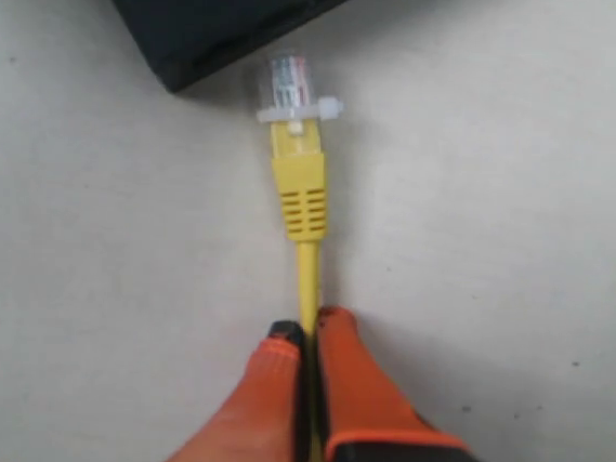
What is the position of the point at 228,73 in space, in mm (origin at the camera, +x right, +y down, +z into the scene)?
(-18, -36, 121)

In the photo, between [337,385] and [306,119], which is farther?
[306,119]

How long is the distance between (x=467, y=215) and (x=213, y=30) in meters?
0.07

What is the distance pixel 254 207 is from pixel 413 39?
0.05 meters

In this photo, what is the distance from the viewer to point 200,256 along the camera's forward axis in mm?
124

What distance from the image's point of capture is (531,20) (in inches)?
5.08

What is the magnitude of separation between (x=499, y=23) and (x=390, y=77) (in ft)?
0.10

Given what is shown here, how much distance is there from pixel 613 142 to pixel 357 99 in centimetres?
6.6

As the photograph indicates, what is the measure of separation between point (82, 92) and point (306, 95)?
0.165 feet

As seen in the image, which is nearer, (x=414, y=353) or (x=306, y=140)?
(x=306, y=140)

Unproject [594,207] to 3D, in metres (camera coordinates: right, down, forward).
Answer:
(0.072, -0.006, 0.135)

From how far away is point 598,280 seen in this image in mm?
137

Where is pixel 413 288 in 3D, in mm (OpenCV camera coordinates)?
(26, 14, 131)

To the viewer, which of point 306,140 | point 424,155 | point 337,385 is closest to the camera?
point 337,385

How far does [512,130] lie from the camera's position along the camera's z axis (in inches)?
5.14

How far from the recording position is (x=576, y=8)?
0.13 metres

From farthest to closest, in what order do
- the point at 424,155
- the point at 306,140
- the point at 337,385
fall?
the point at 424,155 > the point at 306,140 > the point at 337,385

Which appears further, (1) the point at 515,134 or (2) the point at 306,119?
(1) the point at 515,134

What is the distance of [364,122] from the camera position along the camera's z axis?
0.413 feet

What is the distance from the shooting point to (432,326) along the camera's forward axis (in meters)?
0.13

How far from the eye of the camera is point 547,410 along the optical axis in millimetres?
138

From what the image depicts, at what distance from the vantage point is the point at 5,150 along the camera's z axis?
4.60 inches
